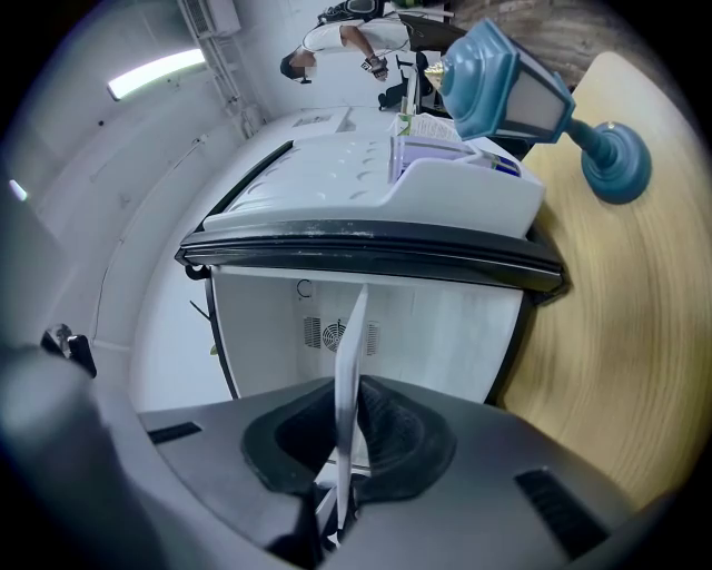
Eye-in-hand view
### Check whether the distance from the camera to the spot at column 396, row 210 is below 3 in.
No

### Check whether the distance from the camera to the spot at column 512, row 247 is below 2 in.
No

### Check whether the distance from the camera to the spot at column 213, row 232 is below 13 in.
Yes

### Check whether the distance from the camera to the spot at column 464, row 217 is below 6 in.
Yes

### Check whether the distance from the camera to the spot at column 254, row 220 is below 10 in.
Yes

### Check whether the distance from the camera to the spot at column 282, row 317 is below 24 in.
Yes

